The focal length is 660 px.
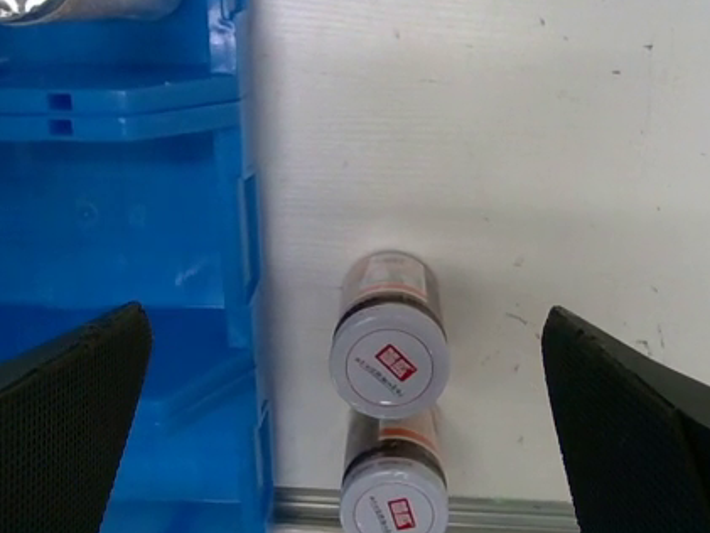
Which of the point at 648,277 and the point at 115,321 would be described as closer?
the point at 115,321

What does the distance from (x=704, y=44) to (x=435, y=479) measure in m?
0.288

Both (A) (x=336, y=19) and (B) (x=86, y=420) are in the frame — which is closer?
(B) (x=86, y=420)

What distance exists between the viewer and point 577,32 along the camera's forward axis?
1.204 feet

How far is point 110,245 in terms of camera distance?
1.390 ft

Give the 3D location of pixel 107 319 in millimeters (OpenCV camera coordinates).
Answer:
(-50, 11, 134)

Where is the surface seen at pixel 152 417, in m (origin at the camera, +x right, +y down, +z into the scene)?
(-0.102, 0.076, 0.336)

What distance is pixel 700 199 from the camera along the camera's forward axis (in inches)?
15.56

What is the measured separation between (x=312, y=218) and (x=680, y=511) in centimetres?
34.3

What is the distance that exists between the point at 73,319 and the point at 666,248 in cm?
37.9

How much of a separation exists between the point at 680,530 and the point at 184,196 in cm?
36.7

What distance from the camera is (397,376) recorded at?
1.116 feet

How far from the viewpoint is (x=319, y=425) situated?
465 millimetres

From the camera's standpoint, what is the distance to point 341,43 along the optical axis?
37.6 cm

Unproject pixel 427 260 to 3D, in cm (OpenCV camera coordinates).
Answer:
(4.6, -0.4, 41.9)

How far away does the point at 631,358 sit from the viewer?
0.366 ft

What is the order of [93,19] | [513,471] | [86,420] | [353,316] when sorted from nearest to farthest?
[86,420]
[93,19]
[353,316]
[513,471]

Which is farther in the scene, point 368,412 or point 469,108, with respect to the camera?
point 469,108

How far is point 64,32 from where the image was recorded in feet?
1.247

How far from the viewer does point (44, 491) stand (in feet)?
0.345

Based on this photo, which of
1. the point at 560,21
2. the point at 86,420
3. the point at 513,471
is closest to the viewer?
the point at 86,420

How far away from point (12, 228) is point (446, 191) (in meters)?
0.276

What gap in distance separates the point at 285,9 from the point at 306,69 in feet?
0.116
